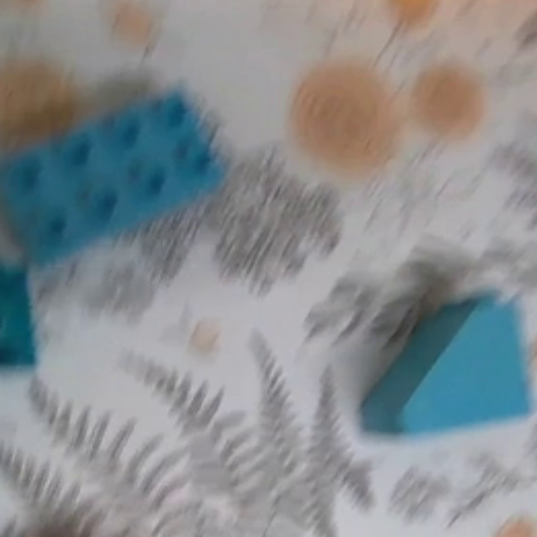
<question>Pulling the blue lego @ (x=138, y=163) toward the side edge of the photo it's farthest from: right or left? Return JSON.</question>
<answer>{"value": "right"}</answer>
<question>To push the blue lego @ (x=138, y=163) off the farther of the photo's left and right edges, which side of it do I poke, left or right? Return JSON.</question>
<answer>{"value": "left"}</answer>
